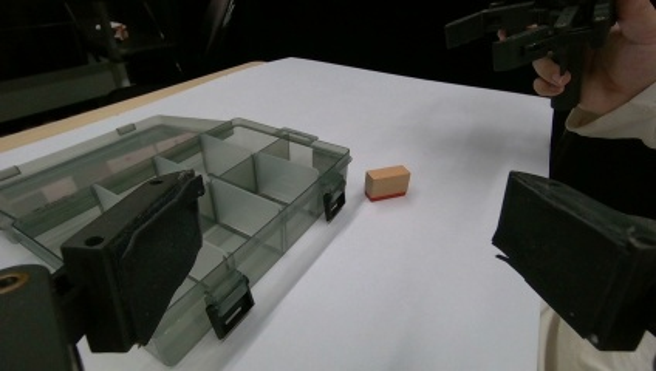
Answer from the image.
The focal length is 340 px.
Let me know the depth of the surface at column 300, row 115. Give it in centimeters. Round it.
46

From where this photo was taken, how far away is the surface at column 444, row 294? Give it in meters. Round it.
0.21

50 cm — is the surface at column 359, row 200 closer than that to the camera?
yes

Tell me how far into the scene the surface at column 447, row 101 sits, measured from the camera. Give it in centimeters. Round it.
53

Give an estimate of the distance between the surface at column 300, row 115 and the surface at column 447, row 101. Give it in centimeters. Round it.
24

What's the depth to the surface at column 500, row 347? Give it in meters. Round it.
0.18

